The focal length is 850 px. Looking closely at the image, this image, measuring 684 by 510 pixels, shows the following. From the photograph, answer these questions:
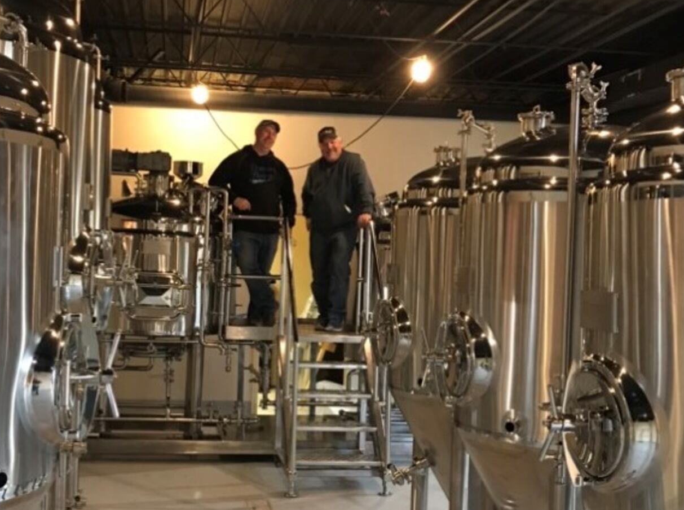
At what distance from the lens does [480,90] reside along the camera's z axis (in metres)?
9.90

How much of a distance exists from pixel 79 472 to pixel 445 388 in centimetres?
365

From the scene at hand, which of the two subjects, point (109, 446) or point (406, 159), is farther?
point (406, 159)

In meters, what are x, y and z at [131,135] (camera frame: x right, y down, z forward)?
(-2.17, -1.24, 8.68)

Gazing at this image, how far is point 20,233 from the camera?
5.31ft

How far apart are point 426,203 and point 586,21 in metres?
4.57

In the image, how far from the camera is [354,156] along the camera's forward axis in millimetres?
6166

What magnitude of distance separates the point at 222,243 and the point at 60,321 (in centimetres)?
435

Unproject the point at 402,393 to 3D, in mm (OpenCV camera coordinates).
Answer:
(264, 601, 3721)

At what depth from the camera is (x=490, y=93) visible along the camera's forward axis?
999cm

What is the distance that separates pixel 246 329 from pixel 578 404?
178 inches

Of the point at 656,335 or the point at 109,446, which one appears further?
the point at 109,446

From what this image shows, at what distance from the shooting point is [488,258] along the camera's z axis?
265 cm

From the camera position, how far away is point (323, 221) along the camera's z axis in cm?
614

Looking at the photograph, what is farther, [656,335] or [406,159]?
[406,159]

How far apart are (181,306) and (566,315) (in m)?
3.99

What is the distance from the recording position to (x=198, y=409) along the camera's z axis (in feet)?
21.9

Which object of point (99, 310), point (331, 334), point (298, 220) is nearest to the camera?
point (99, 310)

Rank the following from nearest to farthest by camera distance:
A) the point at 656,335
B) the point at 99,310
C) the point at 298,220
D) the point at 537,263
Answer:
the point at 656,335 → the point at 537,263 → the point at 99,310 → the point at 298,220

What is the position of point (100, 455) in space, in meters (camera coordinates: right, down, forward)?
(-1.72, 1.43, 5.98)

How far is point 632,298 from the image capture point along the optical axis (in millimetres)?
1617

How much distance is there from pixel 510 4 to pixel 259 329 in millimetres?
3087

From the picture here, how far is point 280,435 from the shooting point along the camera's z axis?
5.98 m
